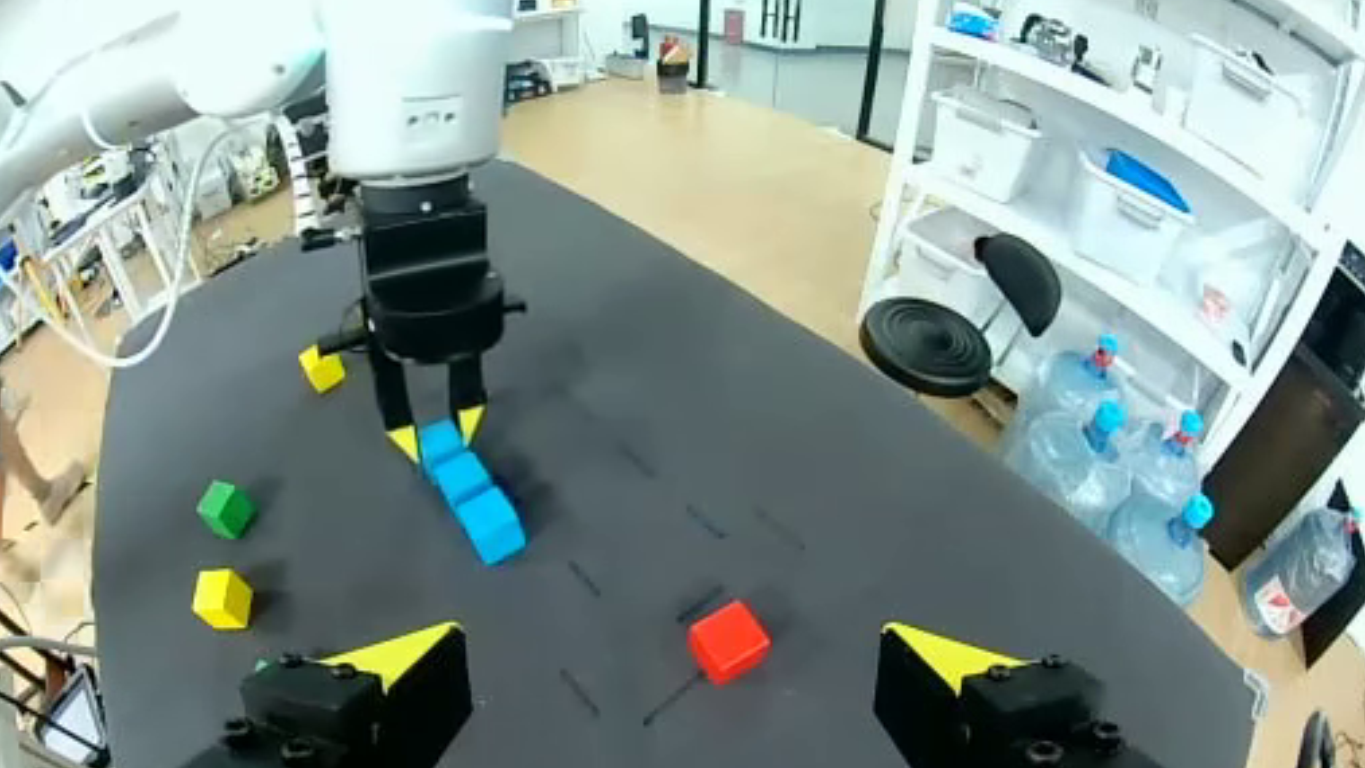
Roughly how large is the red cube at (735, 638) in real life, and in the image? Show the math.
Real size ≈ 3.6 cm
Endpoints: (698, 660), (759, 625)
Size in the image = sqrt((759 - 698)^2 + (660 - 625)^2) = 70 px
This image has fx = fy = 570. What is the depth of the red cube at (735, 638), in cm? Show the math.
Distance = focal length * real size / size in the image = 570 * 3.6 / 70 = 29.3 cm
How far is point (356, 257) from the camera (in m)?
0.590
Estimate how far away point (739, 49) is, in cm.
320.6
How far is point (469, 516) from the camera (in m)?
0.323
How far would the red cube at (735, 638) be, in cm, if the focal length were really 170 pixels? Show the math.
Distance = focal length * real size / size in the image = 170 * 3.6 / 70 = 8.7 cm
